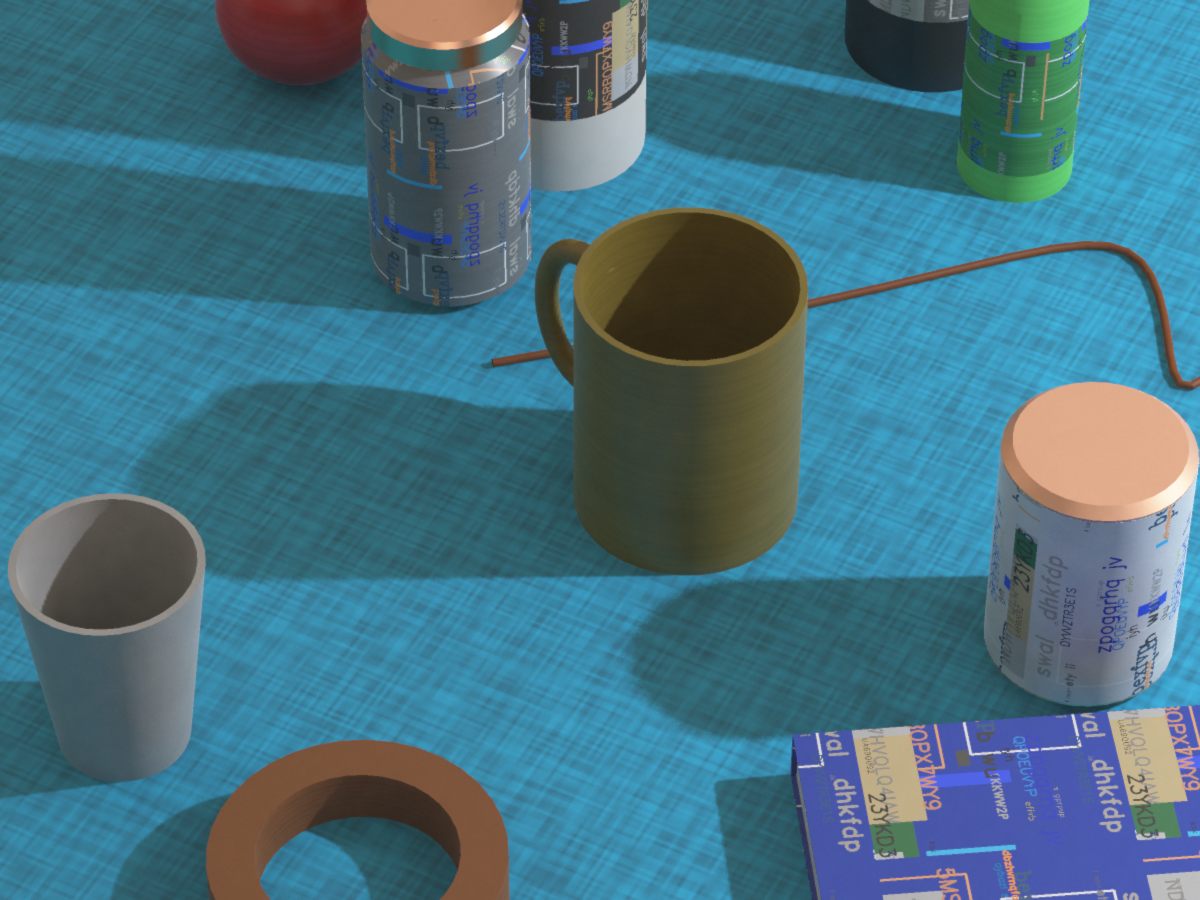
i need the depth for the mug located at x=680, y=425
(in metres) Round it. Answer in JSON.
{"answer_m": 1.7}

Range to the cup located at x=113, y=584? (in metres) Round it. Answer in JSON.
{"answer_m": 1.7}

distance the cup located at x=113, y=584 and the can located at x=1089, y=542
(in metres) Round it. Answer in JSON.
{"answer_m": 0.4}

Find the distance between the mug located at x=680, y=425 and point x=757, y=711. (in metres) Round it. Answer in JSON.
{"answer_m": 0.1}

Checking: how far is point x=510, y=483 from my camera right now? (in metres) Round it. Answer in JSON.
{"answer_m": 1.8}

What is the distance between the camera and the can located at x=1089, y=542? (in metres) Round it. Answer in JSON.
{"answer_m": 1.7}

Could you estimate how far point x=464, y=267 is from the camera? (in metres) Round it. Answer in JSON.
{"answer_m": 1.9}

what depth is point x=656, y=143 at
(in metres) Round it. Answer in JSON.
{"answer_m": 2.0}

